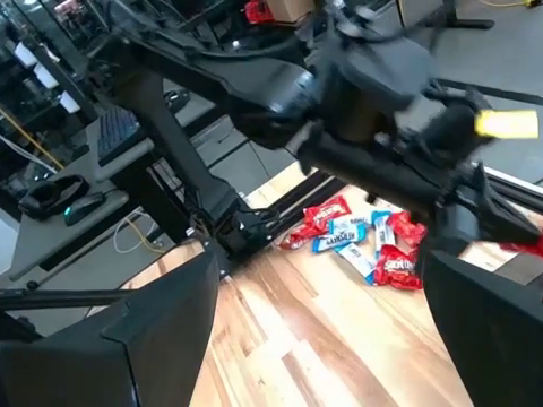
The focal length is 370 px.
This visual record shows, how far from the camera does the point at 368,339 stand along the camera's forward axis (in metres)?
0.477

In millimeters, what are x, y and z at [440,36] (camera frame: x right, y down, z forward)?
(1361, -1343, 2869)

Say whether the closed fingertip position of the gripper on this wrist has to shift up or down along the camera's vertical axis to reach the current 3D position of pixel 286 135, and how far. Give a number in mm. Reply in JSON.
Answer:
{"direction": "up", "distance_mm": 76}

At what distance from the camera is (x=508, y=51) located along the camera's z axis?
2319 millimetres

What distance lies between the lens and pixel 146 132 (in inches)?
20.11

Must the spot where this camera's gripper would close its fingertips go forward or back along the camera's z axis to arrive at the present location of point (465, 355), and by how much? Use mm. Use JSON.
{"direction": "back", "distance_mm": 25}

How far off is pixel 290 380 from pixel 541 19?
3028 millimetres

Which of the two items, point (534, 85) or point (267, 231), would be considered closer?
point (267, 231)

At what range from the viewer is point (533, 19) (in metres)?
2.434

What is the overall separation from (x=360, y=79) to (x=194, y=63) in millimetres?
187

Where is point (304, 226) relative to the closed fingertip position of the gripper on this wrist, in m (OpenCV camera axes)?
(0.046, 0.024, 0.572)

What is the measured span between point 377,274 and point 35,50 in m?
2.159

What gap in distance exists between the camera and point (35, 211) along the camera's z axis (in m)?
1.140

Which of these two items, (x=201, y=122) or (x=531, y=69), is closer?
(x=201, y=122)

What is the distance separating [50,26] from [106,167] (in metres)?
2.779

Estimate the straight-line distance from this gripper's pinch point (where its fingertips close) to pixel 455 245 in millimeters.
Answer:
183

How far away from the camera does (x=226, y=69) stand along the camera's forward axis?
35.0 centimetres

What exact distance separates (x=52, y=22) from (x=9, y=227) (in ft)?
5.708

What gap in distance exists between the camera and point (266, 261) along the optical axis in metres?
0.675

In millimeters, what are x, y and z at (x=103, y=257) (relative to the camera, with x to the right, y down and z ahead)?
(-1261, 405, 2828)

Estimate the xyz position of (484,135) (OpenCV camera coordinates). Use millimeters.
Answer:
(158, -51, 262)

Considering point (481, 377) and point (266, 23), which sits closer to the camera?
point (481, 377)

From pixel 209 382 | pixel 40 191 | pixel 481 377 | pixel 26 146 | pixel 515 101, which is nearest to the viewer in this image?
pixel 481 377

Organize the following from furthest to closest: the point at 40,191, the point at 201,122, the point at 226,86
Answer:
the point at 40,191 > the point at 201,122 > the point at 226,86

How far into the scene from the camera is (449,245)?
0.254 meters

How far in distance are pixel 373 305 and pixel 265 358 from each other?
0.173 m

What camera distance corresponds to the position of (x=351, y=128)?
27.4cm
